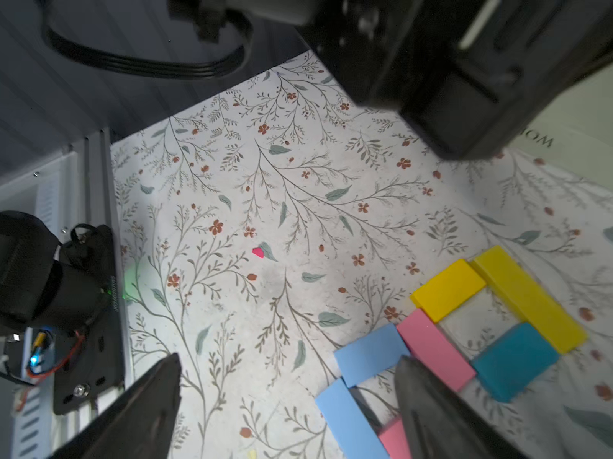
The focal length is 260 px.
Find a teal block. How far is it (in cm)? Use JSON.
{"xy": [512, 360], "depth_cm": 20.8}
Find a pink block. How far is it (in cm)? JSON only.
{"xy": [432, 349], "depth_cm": 22.0}
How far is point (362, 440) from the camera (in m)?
0.20
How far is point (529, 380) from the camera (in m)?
0.20
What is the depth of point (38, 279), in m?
0.23
